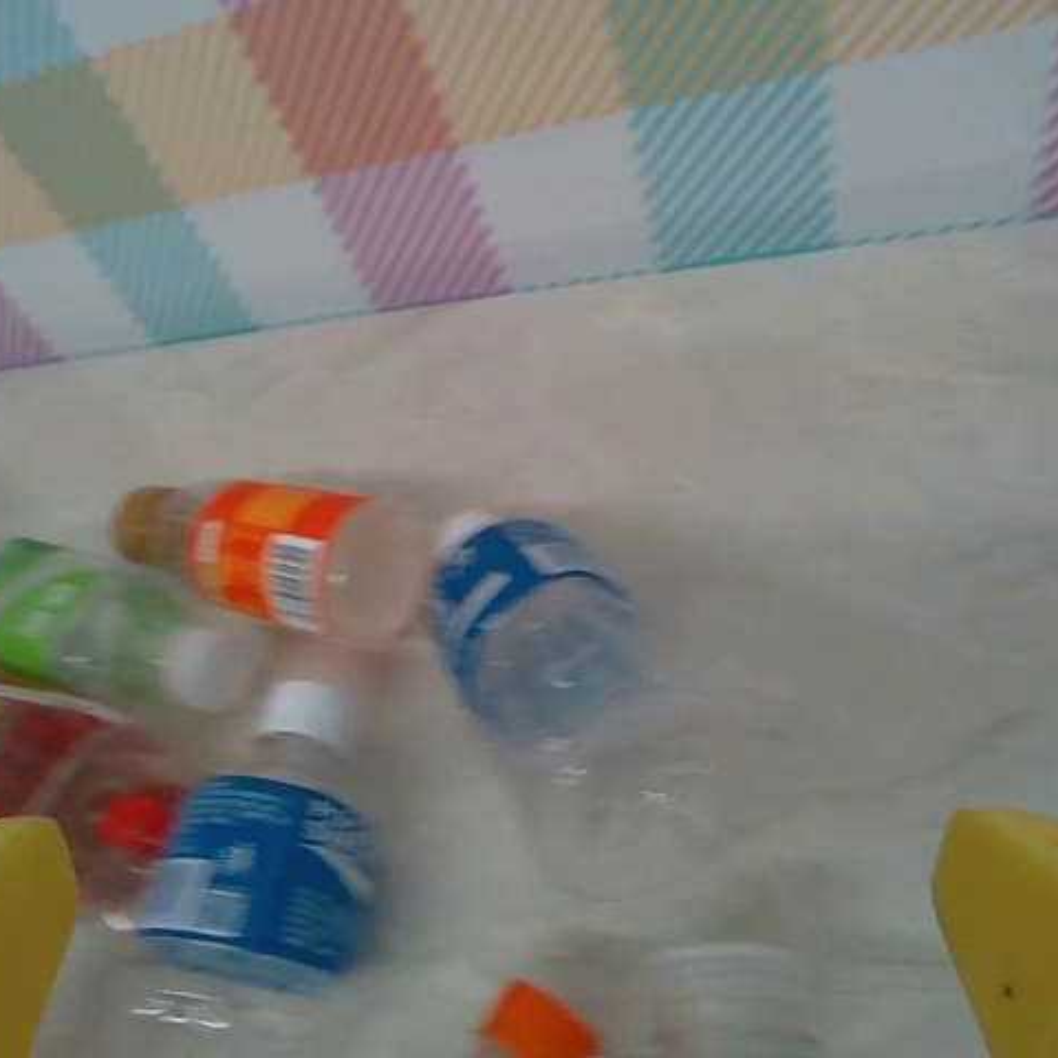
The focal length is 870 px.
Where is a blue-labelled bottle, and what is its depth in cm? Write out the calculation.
Position in the image: (521, 629)
Edge pixels: (494, 517), (668, 881)
Size in the image = sqrt((668 - 494)**2 + (881 - 517)**2) = 403 px
Real size ~ 13.0 cm
Depth = focal length * real size / size in the image = 870 * 13.0 / 403 = 28.1 cm
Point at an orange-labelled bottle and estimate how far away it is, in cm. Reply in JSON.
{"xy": [267, 552], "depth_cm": 32.5}
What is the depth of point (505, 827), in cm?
29.1
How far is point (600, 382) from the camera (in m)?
0.411
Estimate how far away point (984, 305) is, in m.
0.365
